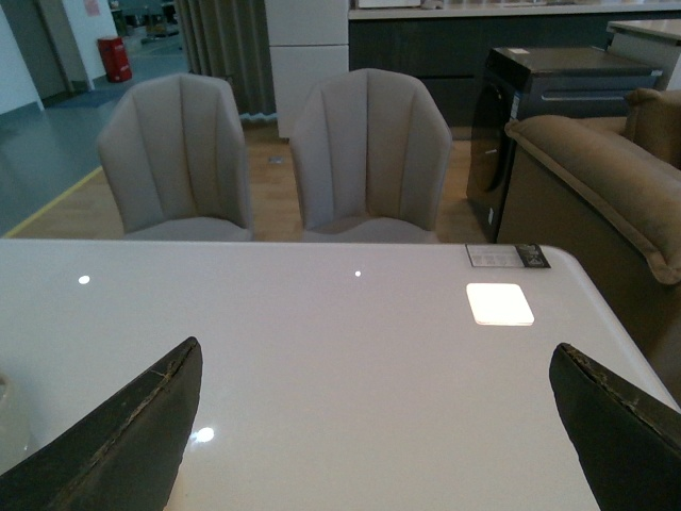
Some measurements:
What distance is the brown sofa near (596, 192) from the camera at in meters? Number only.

1.257

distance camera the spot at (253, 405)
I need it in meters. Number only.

0.515

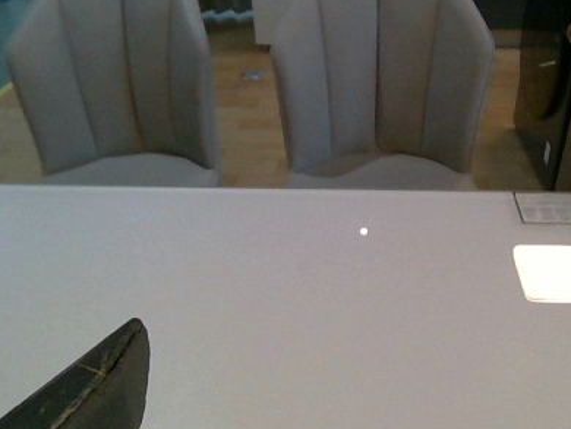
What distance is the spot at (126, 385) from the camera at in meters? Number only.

0.093

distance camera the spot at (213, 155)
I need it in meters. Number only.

1.477

